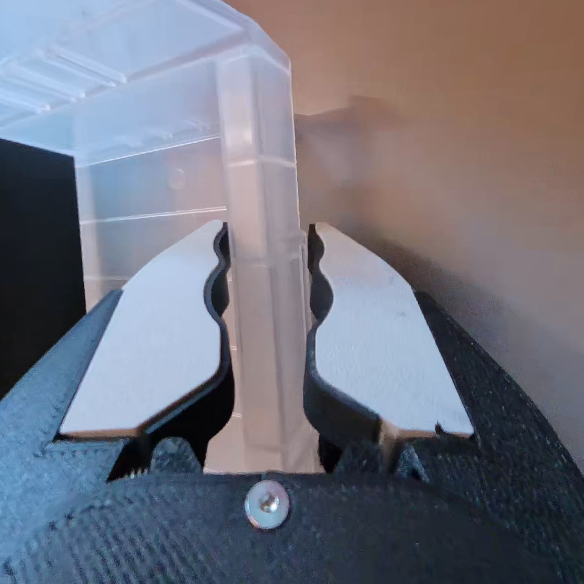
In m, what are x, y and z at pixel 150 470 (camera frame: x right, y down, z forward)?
(-0.025, 0.030, 0.065)

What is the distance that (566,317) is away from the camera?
13.1cm

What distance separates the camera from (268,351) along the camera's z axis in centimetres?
12.6

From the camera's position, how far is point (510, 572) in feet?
0.163

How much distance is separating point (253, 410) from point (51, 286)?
152 millimetres

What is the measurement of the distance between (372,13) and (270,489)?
0.163 m

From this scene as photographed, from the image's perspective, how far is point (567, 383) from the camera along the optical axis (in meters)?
0.135

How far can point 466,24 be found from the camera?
12.5cm

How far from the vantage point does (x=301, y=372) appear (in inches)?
5.42

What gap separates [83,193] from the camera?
0.218 metres

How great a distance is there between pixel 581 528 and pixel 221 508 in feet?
0.164

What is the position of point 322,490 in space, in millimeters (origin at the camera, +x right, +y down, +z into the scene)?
(4, 27, 55)

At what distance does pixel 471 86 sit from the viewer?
0.128 metres

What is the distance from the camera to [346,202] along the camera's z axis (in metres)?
0.154

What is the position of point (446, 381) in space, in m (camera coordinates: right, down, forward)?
(0.030, 0.017, 0.076)
